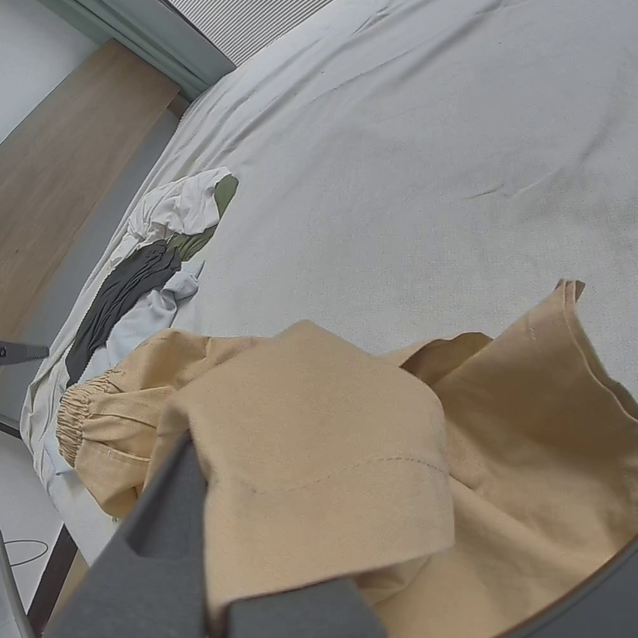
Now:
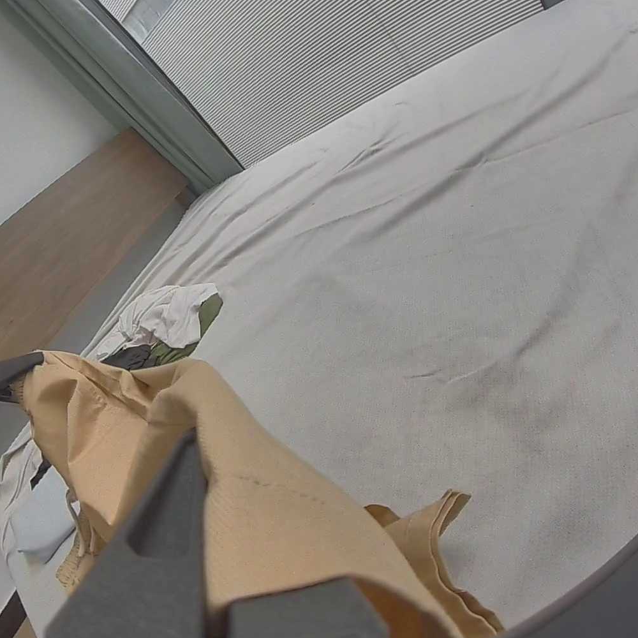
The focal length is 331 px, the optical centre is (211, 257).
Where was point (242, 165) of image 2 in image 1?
[236, 63]
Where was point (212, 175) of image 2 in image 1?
[205, 77]
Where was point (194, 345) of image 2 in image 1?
[214, 227]
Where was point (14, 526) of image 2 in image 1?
[50, 451]
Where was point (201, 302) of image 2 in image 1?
[215, 184]
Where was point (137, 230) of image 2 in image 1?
[134, 142]
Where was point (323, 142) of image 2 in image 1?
[322, 22]
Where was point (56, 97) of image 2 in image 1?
[29, 20]
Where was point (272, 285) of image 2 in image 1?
[291, 151]
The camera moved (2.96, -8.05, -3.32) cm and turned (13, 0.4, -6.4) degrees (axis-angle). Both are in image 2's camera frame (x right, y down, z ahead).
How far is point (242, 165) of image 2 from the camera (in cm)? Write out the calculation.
In image 1: (236, 63)
Lens distortion: too large to triangulate
Estimated depth ≈ 149.0 cm
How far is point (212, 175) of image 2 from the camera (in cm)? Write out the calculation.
In image 1: (205, 77)
Lens distortion: too large to triangulate
Estimated depth ≈ 148.6 cm
